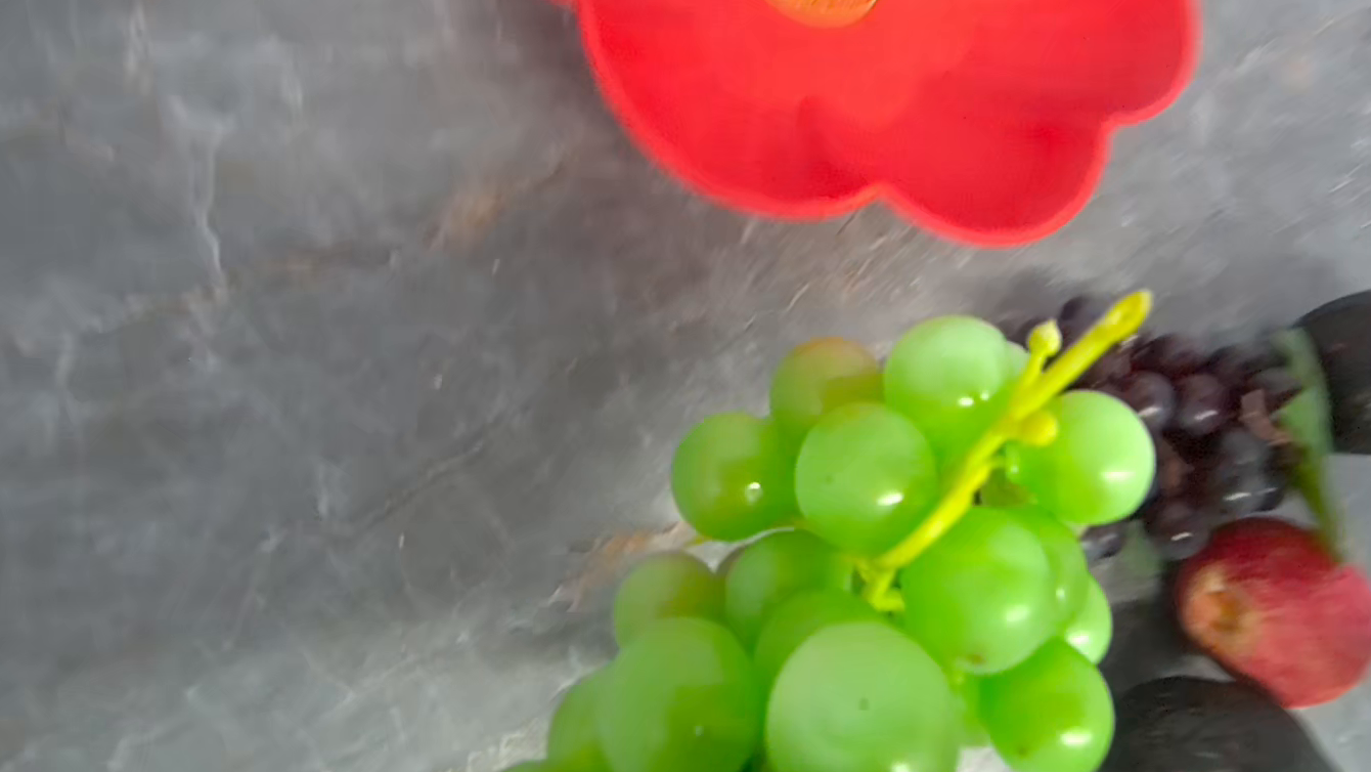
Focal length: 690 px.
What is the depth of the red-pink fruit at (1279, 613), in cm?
21.2
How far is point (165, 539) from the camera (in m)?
0.161
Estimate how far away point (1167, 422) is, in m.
0.218
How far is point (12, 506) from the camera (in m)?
0.153
